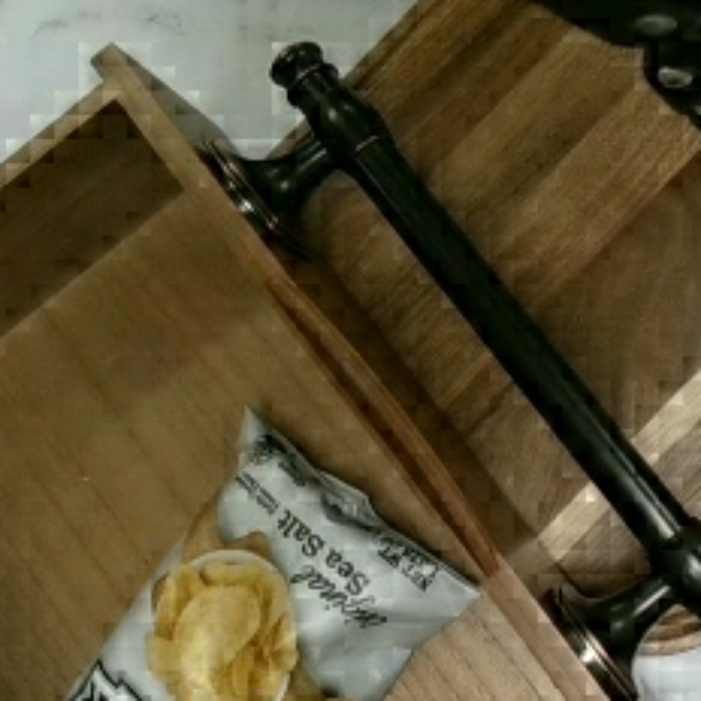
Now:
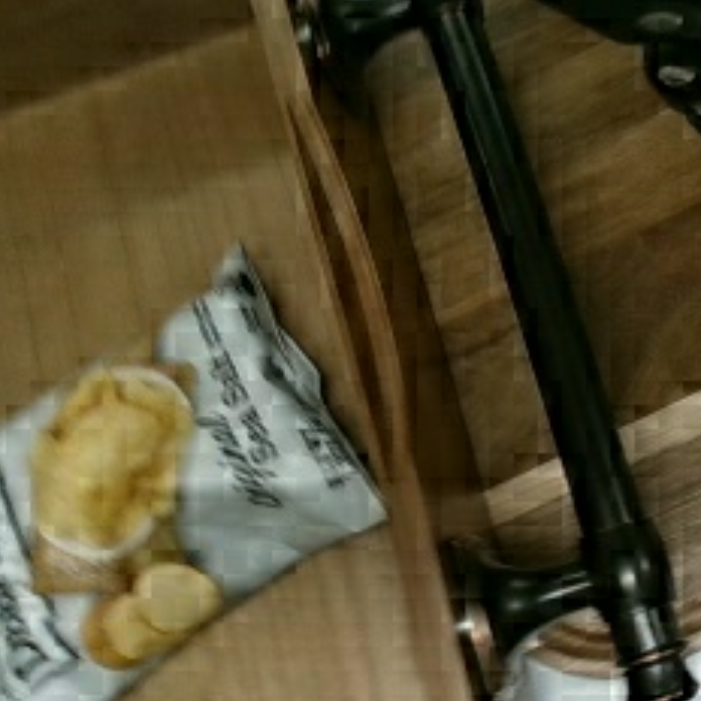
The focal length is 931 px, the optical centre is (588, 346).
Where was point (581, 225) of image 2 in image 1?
[530, 280]
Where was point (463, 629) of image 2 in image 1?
[589, 660]
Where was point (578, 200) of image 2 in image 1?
[520, 260]
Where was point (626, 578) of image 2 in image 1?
[695, 570]
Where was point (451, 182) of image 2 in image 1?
[404, 281]
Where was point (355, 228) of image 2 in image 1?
[364, 371]
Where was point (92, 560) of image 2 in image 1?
out of view
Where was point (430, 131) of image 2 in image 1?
[368, 241]
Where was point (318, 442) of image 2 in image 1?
[396, 556]
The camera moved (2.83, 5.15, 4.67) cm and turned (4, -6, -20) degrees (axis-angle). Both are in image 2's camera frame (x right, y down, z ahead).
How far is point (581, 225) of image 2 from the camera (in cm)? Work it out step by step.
In image 1: (530, 280)
Lens distortion: small
Corrected for the turn = (530, 280) rotated by (-4, 6, 20) degrees = (640, 345)
Disparity in y = 345 - 225 = 120 px
Pixels from centre = 345 - 346 = -1 px
Depth = (focal length · move down - pixels from centre · move ahead) / disparity = (931 · 5.15 - (-1) · 4.67) / 120 = (4794.65 - (-4.67)) / 120 = 4799.32 / 120 = 40.0 cm
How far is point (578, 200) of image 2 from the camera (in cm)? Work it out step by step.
In image 1: (520, 260)
Lens distortion: small
Corrected for the turn = (520, 260) rotated by (-4, 6, 20) degrees = (638, 323)
Disparity in y = 323 - 200 = 123 px
Pixels from centre = 323 - 346 = -23 px
Depth = (focal length · move down - pixels from centre · move ahead) / disparity = (931 · 5.15 - (-23) · 4.67) / 123 = (4794.65 - (-107.41)) / 123 = 4902.06 / 123 = 39.9 cm
